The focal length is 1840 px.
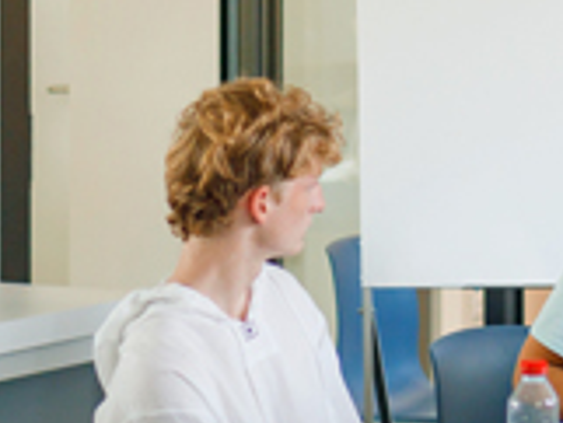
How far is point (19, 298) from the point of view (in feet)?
14.0

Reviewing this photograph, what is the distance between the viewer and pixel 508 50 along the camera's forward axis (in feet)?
13.6

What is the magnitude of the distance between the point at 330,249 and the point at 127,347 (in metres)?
1.99

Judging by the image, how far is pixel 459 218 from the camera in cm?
416

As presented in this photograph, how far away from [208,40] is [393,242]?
5.82 ft

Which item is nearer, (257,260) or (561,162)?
(257,260)

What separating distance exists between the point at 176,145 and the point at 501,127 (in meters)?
1.51

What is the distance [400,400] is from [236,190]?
6.07 ft

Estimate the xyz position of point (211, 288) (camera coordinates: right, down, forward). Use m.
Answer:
(-0.10, 0.11, 2.70)

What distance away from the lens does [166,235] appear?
19.7 feet

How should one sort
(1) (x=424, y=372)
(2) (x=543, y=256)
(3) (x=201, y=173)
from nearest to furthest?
(3) (x=201, y=173) → (2) (x=543, y=256) → (1) (x=424, y=372)

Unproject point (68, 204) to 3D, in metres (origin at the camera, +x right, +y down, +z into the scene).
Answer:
(-0.70, -0.02, 6.10)

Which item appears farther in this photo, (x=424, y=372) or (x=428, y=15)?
(x=424, y=372)

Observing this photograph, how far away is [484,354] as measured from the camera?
345cm

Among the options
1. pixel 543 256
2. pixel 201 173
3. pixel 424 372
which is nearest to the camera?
pixel 201 173

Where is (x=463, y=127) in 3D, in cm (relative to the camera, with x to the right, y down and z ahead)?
(41, -19, 415)

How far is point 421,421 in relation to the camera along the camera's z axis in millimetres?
4356

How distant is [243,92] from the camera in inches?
110

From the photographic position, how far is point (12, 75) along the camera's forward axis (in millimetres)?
4855

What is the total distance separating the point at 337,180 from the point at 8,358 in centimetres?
196

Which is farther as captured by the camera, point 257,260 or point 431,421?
point 431,421

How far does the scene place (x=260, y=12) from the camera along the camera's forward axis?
5.70 metres

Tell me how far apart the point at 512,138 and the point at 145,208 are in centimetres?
210
